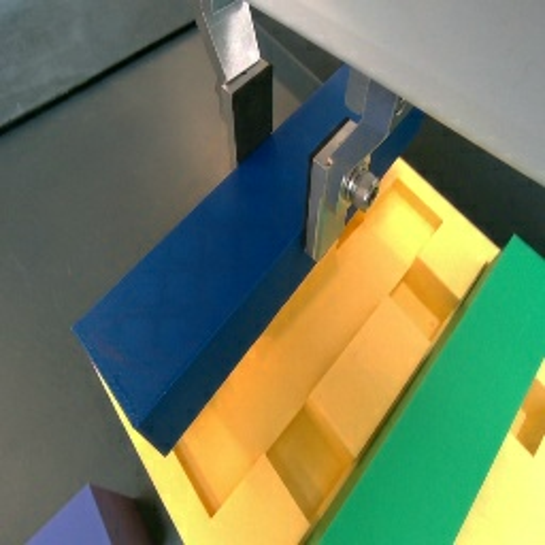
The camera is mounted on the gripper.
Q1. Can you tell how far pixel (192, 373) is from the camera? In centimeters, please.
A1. 11.5 centimeters

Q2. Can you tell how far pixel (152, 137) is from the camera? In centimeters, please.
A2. 31.9 centimeters

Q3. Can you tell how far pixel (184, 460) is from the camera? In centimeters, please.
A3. 16.8 centimeters

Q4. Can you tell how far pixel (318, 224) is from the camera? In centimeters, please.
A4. 12.7 centimeters

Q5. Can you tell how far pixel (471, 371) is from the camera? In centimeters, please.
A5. 15.7 centimeters

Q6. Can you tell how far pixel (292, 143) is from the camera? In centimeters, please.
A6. 15.8 centimeters

